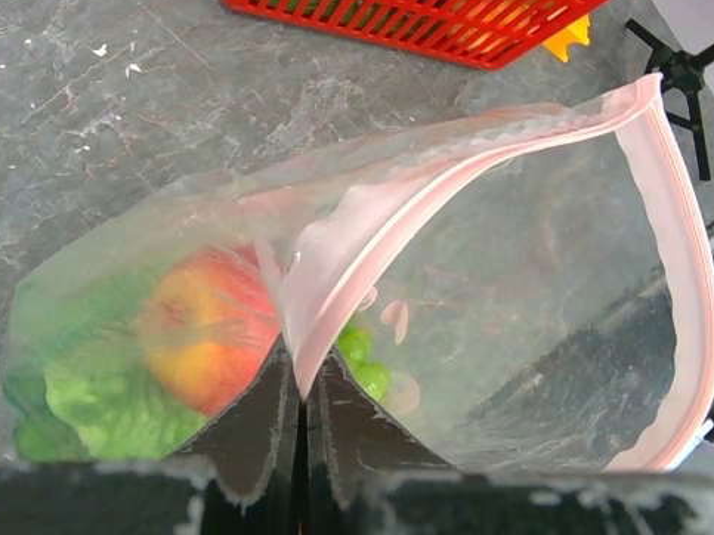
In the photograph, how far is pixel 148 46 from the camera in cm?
44.3

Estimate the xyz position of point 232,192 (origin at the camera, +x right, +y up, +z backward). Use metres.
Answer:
(-0.084, 0.050, -0.426)

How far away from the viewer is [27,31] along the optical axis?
1.339 ft

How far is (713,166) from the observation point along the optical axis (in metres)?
0.692

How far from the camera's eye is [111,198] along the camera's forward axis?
400 millimetres

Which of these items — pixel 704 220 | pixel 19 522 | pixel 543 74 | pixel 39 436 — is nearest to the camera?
pixel 19 522

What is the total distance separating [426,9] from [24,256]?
33.0 cm

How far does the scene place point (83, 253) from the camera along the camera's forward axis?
1.203 ft

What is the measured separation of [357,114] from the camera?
1.660ft

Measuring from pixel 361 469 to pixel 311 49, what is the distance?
0.474 m

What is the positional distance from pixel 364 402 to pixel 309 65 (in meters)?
0.439

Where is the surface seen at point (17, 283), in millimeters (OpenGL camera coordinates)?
(-201, -9, -362)

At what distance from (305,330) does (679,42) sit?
2.564 feet

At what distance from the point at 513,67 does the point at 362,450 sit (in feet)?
1.890

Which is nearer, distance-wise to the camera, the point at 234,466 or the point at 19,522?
the point at 19,522

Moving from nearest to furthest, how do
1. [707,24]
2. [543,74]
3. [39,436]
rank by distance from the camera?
1. [39,436]
2. [543,74]
3. [707,24]

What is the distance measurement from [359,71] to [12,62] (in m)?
0.258

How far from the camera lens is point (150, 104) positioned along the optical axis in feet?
1.415

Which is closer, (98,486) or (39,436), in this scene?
(98,486)

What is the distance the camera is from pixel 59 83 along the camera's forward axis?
40.7 cm

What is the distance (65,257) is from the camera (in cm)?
36.7

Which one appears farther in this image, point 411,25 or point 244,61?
point 411,25

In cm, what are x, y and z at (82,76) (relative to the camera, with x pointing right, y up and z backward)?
(-18.5, 12.9, -41.5)
